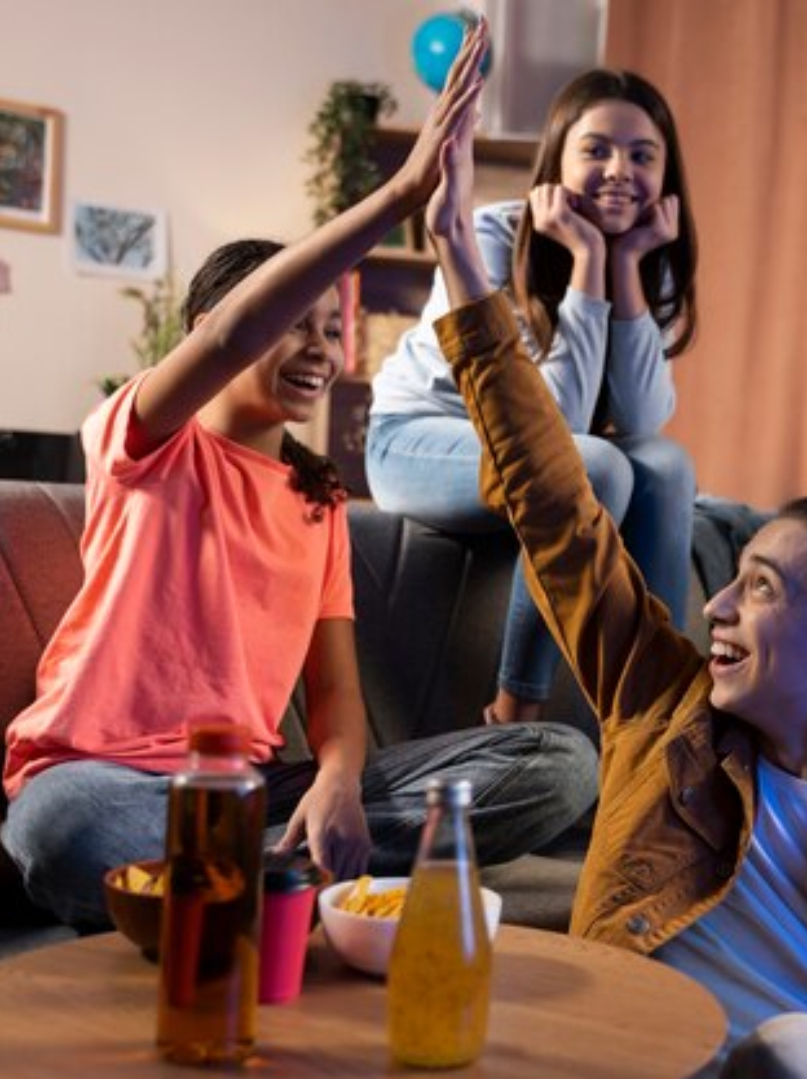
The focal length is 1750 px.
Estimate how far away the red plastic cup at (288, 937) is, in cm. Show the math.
Edge pixels: (292, 853), (284, 1004)
Physical span ≈ 10.4 cm
Span in the image = √((292 - 284)² + (1004 - 853)²) = 151 px
Distance = focal length · physical span / span in the image = 1750 · 10.4 / 151 = 120.5 cm
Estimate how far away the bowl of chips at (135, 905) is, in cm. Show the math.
Edge pixels: (156, 860), (151, 961)
Physical span ≈ 7.1 cm
Span in the image = √((156 - 151)² + (961 - 860)²) = 101 px
Distance = focal length · physical span / span in the image = 1750 · 7.1 / 101 = 123.0 cm
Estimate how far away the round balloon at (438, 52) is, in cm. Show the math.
Edge pixels: (463, 10), (426, 88)
Physical span ≈ 27.2 cm
Span in the image = √((463 - 426)² + (88 - 10)²) = 86 px
Distance = focal length · physical span / span in the image = 1750 · 27.2 / 86 = 553.5 cm
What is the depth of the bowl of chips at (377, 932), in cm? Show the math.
Edge pixels: (319, 928), (501, 919)
Physical span ≈ 13.3 cm
Span in the image = √((501 - 319)² + (928 - 919)²) = 182 px
Distance = focal length · physical span / span in the image = 1750 · 13.3 / 182 = 127.9 cm
